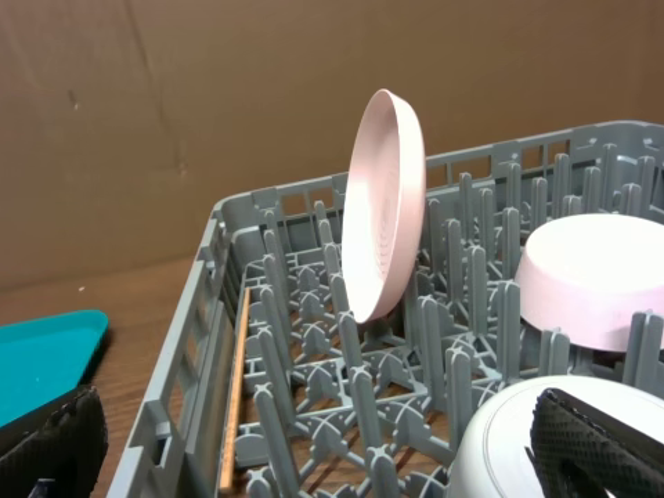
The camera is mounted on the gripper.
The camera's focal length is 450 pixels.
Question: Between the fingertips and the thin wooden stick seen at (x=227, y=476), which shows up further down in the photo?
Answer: the thin wooden stick seen at (x=227, y=476)

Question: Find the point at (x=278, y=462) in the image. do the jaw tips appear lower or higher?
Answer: higher

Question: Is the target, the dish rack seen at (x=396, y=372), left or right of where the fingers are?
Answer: right

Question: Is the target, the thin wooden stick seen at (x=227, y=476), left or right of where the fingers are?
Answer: left

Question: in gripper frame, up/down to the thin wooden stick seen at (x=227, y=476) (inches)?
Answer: 6.6 down

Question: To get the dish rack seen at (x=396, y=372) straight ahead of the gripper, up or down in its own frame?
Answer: down

